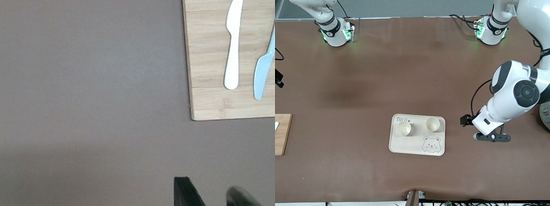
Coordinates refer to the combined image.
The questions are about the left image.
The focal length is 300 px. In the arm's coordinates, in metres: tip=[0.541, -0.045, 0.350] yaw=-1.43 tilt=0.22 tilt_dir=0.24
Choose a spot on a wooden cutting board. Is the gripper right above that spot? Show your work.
Wooden cutting board: at (203, 57)
Spot straight below the gripper: (101, 129)
Gap right in the picture ~ 0.175 m
Gap up in the picture ~ 0.120 m
Picture right, in the arm's axes = (cos(yaw), sin(yaw)) = (cos(-1.43), sin(-1.43)) = (0.140, -0.990)
Picture up, in the arm's axes = (-sin(yaw), cos(yaw)) = (0.990, 0.140)
Move = gap right * picture right + gap up * picture up = 0.175 * (0.140, -0.990) + 0.120 * (0.990, 0.140) = (0.143, -0.156) m
Target = tip + move = (0.541, -0.045) + (0.143, -0.156) = (0.684, -0.201) m
Length of the move = sqrt(0.143**2 + (-0.156)**2) = 0.212 m
Lined up (within 0.02 m)? 0.212 >= 0.02, so no
